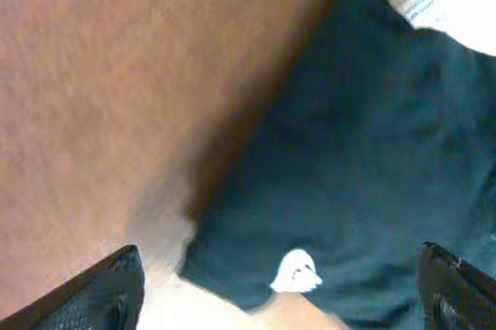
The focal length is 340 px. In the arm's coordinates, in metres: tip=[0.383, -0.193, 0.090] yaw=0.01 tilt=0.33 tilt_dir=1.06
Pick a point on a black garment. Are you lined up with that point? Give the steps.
Black garment: at (425, 140)
Where the gripper would land: (257, 191)
Gap right in the picture ≈ 0.082 m
Gap up in the picture ≈ 0.023 m
Picture right, in the arm's axes = (cos(yaw), sin(yaw)) = (cos(0.01), sin(0.01)) = (1.000, 0.010)
Picture up, in the arm's axes = (-sin(yaw), cos(yaw)) = (-0.010, 1.000)
Move = gap right × picture right + gap up × picture up = 0.082 × (1.000, 0.010) + 0.023 × (-0.010, 1.000) = (0.082, 0.024) m
New position = tip + move = (0.383, -0.193) + (0.082, 0.024) = (0.465, -0.169) m
Distance to move = √(0.082² + 0.024²) = 0.085 m
Lined up (within 0.02 m)? 0.085 ≥ 0.02, so no
